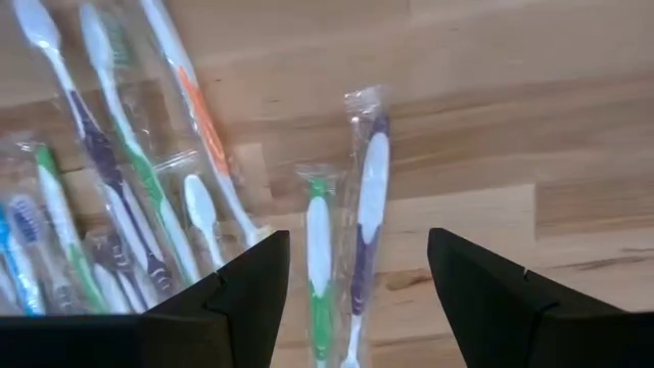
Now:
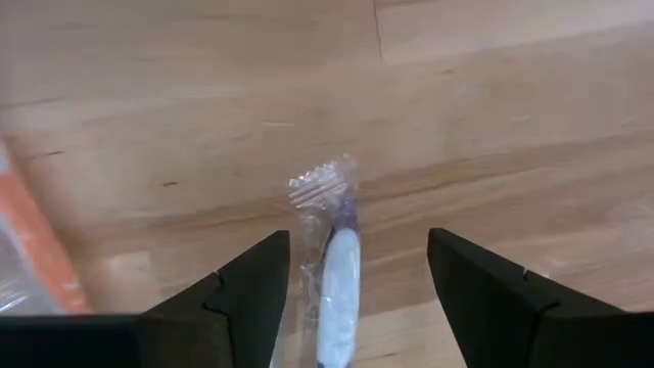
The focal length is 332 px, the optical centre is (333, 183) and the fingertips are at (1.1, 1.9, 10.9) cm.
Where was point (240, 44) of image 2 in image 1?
[320, 13]
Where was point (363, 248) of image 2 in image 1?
[393, 147]
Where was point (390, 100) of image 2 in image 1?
[414, 49]
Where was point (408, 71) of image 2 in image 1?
[427, 28]
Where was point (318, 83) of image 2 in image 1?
[366, 37]
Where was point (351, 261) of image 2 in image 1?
[383, 154]
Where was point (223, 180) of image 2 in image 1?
[307, 99]
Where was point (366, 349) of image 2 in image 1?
[391, 225]
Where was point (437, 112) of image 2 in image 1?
[448, 58]
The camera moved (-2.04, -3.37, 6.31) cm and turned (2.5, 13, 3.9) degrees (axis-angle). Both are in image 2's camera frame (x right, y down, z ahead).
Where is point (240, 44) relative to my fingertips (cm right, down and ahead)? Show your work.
In image 1: (320, 13)
Lens distortion: small, but there's too little parallax to triangulate reliably
Depth: about 10.0 cm
Right of the camera = (x - centre x) * depth / focal length = (240 - 333) * 10.0 / 332 = -2.8 cm
Down from the camera = (y - centre y) * depth / focal length = (44 - 183) * 10.0 / 332 = -4.2 cm
From the fingertips = (right, down, depth) - fingertips = (-2.8, -4.2, 10.0) - (1.1, 1.9, 10.9) = (-3.9, -6.1, -0.9) cm
Would the fingertips close on that exact spot? no
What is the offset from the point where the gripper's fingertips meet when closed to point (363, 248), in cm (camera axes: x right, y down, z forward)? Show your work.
In image 1: (393, 147)
Lens distortion: small
Without the rotation = (393, 147) rotated by (-2.5, -13, -3.9) degrees = (315, 161)
Parallax in y = 161 - 248 = -87 px
Pixels from centre = 161 - 183 = -22 px
Depth = (focal length * move down - pixels from centre * move ahead) / parallax = (332 * (-3.37) - (-22) * 6.31) / (-87) = (-1118.84 - (-138.82)) / (-87) = -980.02 / (-87) = 11.3 cm
Right of the camera = (x - centre x) * depth / focal length = (363 - 333) * 11.3 / 332 = 1.0 cm
Down from the camera = (y - centre y) * depth / focal length = (248 - 183) * 11.3 / 332 = 2.2 cm
From the fingertips = (right, down, depth) - fingertips = (1.0, 2.2, 11.3) - (1.1, 1.9, 10.9) = (-0.1, 0.3, 0.4) cm
Would the fingertips close on that exact spot? yes
